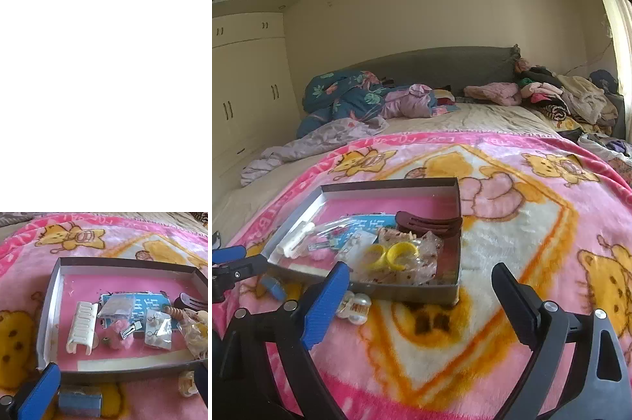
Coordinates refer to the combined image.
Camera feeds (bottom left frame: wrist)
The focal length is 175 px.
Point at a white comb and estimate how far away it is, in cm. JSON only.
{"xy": [82, 328], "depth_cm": 19.0}
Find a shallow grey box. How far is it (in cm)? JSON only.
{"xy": [126, 267], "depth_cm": 33.8}
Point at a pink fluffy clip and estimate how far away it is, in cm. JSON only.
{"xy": [116, 331], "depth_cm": 20.7}
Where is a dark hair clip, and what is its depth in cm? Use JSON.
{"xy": [202, 303], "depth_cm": 29.9}
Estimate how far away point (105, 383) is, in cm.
19.4
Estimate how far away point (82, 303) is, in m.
0.219
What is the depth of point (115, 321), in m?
0.218
